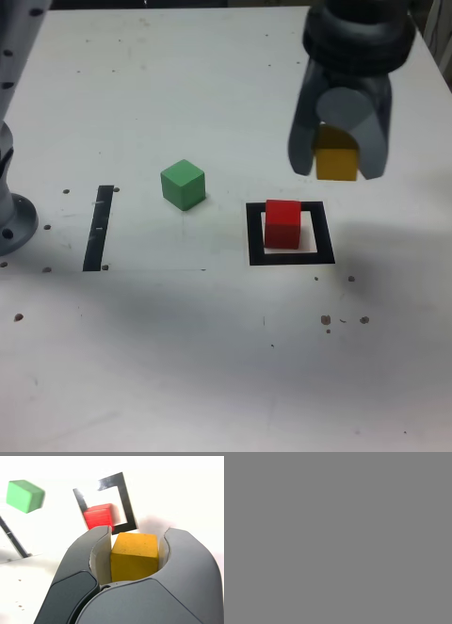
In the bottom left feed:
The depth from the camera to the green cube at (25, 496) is 220 mm.
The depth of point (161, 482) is 226 mm.
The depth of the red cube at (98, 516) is 221 mm.
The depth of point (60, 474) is 238 mm.
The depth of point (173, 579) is 61 mm.
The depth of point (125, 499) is 245 mm.
